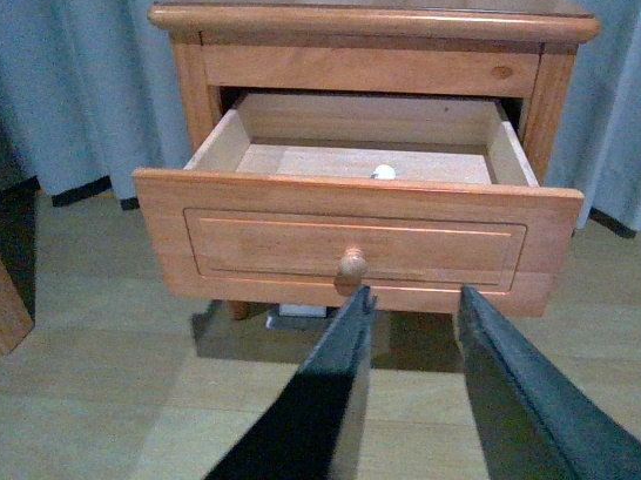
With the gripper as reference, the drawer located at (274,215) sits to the left.
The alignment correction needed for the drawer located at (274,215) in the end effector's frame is 8.9 cm to the left and 13.7 cm down.
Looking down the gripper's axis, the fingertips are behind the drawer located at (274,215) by 26.3 cm.
